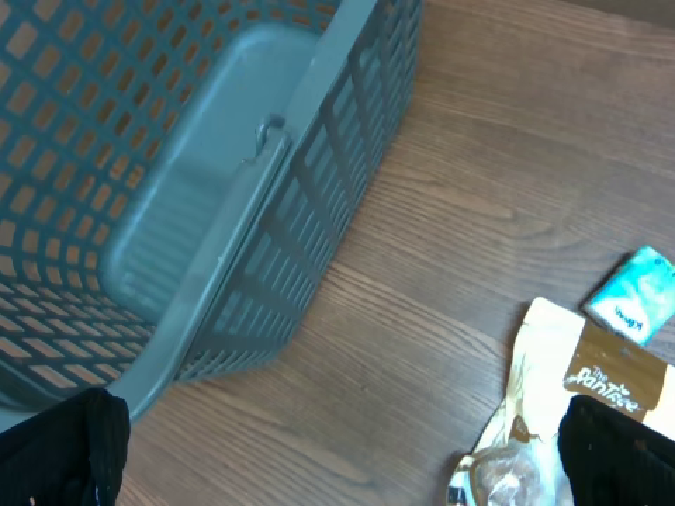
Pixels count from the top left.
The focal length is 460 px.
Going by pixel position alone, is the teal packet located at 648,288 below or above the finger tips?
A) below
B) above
B)
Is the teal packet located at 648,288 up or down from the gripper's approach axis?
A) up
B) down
B)
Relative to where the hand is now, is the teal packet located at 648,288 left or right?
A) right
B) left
A)
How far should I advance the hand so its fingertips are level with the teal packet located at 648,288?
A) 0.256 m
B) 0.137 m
A)
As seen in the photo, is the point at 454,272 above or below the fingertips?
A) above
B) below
A)
